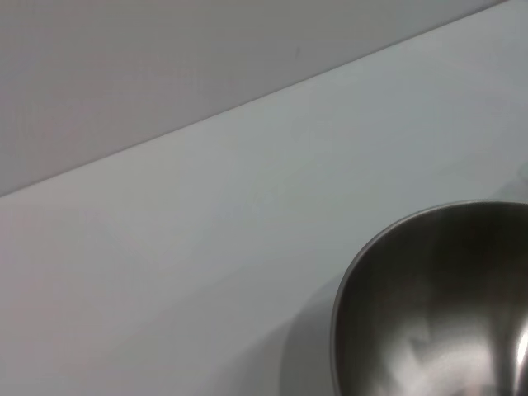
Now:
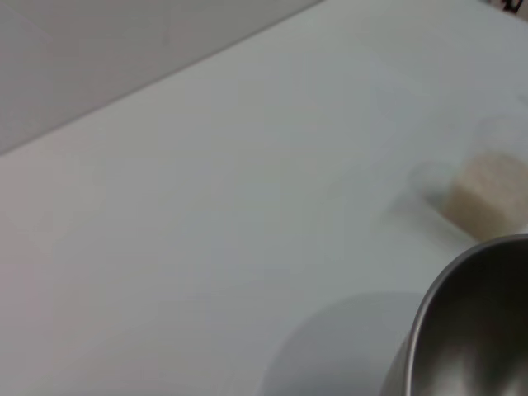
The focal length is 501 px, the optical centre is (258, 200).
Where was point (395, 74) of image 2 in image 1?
[509, 83]
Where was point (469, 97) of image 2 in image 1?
out of view
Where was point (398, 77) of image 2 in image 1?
[512, 85]
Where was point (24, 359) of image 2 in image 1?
[177, 274]
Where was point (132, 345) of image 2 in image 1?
[259, 274]
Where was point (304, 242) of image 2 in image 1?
[410, 213]
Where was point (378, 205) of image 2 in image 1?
[483, 189]
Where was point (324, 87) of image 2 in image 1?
[437, 92]
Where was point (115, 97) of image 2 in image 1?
[252, 96]
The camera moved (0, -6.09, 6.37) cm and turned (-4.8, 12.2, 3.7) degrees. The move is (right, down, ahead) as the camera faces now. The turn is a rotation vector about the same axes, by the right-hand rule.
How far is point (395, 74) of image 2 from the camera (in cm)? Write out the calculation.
Match in image 1: (509, 83)
Lens distortion: small
Without the rotation = (509, 83) rotated by (4.8, -12.2, -3.7) degrees = (382, 37)
Shift in y = 37 − 74 = -37 px
Pixels from centre = 37 − 200 = -163 px
Depth = (focal length × move down − pixels from centre × move ahead) ÷ shift = (501 × (-6.09) − (-163) × 6.37) ÷ (-37) = (-3051.09 − (-1038.31)) ÷ (-37) = -2012.78 ÷ (-37) = 54.4 cm
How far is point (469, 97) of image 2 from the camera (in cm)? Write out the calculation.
Match in image 1: out of view, so can't triangulate
Estimated depth ≈ 53.0 cm
